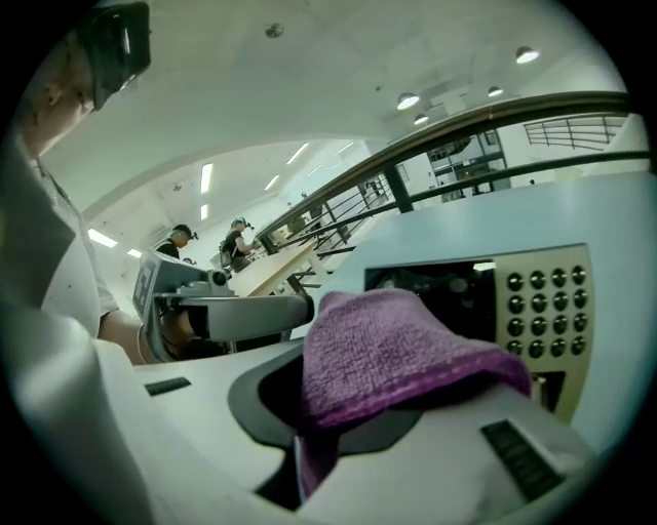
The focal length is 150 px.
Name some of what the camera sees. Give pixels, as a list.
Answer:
- cloth [389, 353]

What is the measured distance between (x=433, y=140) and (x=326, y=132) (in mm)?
2963

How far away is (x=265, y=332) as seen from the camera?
0.094 meters

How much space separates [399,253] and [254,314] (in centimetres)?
33.5

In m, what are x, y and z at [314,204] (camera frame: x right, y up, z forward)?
(-0.093, 0.347, 0.942)

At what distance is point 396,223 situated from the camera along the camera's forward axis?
527 millimetres

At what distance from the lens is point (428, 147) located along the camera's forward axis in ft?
1.409

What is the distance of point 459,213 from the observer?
349 mm

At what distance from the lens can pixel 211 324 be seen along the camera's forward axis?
7.9 centimetres

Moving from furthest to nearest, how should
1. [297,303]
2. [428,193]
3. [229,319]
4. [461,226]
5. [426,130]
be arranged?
[428,193] → [426,130] → [461,226] → [297,303] → [229,319]

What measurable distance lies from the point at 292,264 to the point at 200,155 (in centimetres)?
171.0

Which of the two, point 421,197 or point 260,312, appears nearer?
point 260,312

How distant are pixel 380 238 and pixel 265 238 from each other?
1.430m

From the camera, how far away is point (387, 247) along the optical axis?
1.316ft

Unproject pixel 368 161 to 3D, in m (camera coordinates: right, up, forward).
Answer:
(0.165, 0.418, 0.586)

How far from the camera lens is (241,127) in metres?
1.418

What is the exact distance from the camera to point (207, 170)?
8.166 feet
